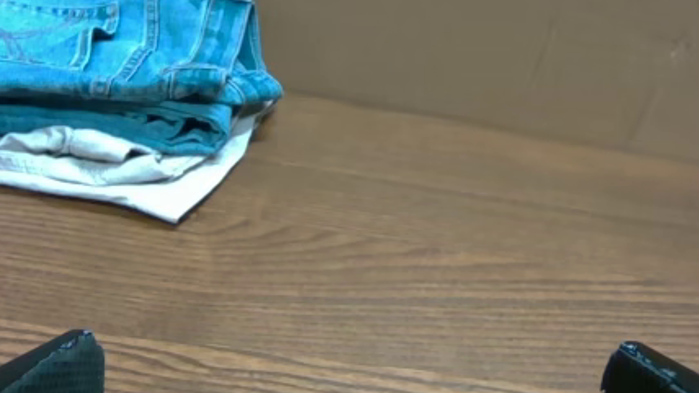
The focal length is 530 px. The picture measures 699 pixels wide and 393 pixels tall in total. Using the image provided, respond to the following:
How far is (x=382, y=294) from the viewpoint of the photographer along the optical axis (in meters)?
0.357

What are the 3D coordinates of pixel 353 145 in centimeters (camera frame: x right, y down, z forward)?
(0.4, -5.1, 52.8)

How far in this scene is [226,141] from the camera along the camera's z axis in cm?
42.5

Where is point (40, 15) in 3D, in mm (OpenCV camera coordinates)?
(-266, -156, 452)

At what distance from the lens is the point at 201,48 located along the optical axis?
18.50 inches

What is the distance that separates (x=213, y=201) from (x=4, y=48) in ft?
0.635

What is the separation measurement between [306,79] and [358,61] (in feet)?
0.210

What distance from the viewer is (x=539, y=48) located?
575 millimetres

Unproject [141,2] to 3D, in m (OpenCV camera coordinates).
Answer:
(-0.196, -0.183, 0.493)

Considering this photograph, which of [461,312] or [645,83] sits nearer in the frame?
[461,312]

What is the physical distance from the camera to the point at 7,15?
0.444 meters

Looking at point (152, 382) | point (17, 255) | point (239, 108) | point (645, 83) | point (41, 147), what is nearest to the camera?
point (152, 382)

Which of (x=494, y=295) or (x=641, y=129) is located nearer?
(x=494, y=295)

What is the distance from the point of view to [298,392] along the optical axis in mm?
284

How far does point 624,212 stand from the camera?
510 mm

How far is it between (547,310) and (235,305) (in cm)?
21.3

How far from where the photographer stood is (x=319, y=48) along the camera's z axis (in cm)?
58.7

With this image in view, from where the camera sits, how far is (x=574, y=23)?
0.558 metres

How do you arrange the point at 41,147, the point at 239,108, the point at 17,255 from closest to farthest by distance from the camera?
the point at 17,255
the point at 41,147
the point at 239,108

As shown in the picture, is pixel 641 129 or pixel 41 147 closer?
pixel 41 147

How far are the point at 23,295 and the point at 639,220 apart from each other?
19.86 inches

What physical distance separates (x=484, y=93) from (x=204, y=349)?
1.447ft

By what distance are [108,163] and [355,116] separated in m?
0.280
